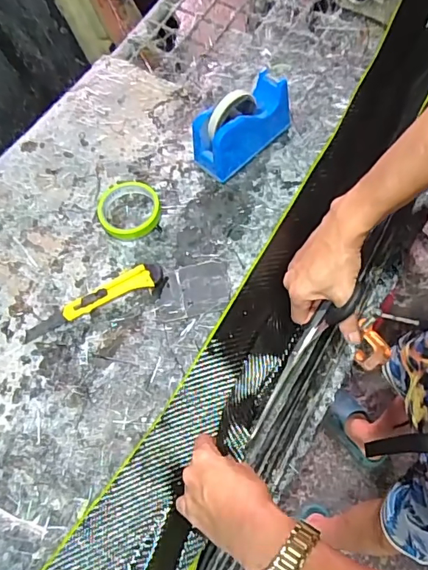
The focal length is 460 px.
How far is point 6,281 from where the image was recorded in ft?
2.198

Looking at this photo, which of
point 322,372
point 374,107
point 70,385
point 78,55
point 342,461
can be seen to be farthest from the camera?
point 78,55

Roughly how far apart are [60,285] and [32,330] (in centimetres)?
7.5

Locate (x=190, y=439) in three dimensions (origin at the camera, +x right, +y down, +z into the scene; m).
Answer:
(-0.026, 0.174, 0.510)

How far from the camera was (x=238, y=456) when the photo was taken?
1.635 feet

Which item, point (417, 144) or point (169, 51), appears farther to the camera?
point (169, 51)

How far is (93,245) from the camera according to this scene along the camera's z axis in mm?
689

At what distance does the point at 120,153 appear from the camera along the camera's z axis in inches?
29.72

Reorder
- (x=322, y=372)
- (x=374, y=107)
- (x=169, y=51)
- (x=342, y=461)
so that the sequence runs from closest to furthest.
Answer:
(x=322, y=372), (x=374, y=107), (x=169, y=51), (x=342, y=461)

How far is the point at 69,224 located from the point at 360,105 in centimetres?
47.3

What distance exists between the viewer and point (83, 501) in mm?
540

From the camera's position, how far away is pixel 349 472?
1.236 meters

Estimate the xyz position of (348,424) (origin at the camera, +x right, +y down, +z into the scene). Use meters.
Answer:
(0.362, 0.377, 1.218)

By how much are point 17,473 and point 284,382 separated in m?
0.345

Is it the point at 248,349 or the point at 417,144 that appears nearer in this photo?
the point at 417,144

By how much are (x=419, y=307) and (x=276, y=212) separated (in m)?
0.954

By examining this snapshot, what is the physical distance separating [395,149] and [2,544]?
1.986ft

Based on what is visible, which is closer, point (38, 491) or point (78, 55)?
point (38, 491)

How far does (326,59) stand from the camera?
81.8 centimetres

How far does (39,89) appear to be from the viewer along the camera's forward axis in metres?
1.504

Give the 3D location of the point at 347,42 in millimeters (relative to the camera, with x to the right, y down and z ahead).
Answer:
(239, -433, 830)

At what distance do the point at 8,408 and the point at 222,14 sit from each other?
2.584 ft

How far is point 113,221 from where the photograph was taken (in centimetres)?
71.0
